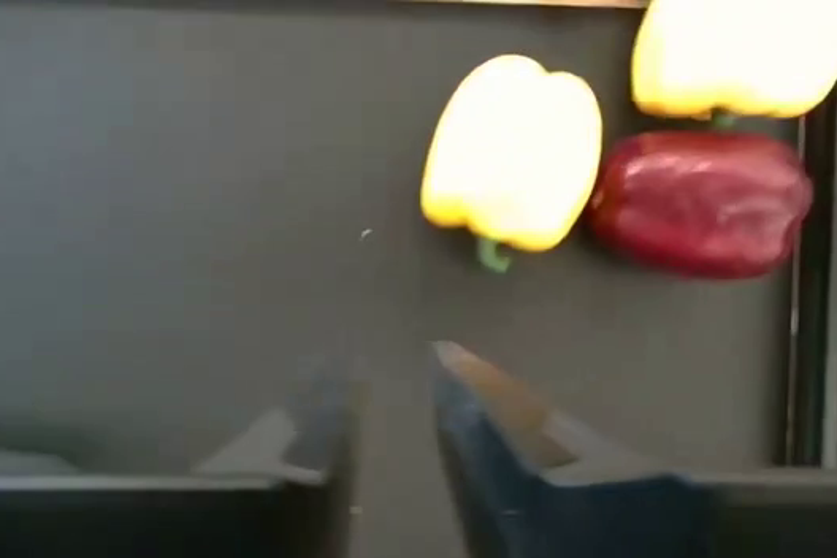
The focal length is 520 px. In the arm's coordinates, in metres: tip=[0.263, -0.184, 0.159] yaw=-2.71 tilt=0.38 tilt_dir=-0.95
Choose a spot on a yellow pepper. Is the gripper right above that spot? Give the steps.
Yellow pepper: at (512, 151)
Going straight down, the gripper lands at: (403, 322)
Gap right in the picture ≈ 0.046 m
Gap up in the picture ≈ 0.079 m
Picture right, in the arm's axes = (cos(yaw), sin(yaw)) = (cos(-2.71), sin(-2.71)) = (-0.908, -0.418)
Picture up, in the arm's axes = (-sin(yaw), cos(yaw)) = (0.418, -0.908)
Move = gap right × picture right + gap up × picture up = 0.046 × (-0.908, -0.418) + 0.079 × (0.418, -0.908) = (-0.009, -0.091) m
New position = tip + move = (0.263, -0.184) + (-0.009, -0.091) = (0.254, -0.275) m
Length of the move = √((-0.009)² + (-0.091)²) = 0.091 m
Lined up (within 0.02 m)? 0.091 ≥ 0.02, so no
